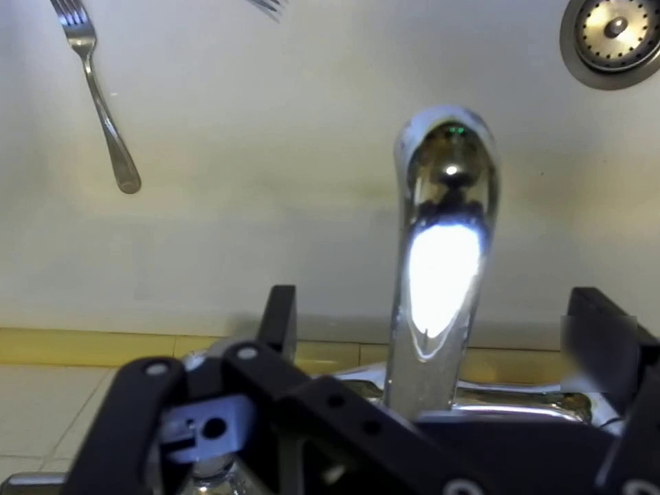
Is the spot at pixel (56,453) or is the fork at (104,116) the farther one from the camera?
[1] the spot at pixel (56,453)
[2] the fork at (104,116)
[2]

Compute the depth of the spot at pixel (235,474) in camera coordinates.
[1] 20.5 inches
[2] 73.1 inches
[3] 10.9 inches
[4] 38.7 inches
[3]

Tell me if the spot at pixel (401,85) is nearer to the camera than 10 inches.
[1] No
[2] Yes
[1]

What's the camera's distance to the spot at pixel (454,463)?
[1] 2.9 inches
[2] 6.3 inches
[1]

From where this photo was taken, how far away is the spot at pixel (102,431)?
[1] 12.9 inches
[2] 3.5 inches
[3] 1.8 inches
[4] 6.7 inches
[2]

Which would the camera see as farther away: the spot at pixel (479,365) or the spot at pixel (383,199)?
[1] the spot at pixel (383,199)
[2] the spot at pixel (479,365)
[1]

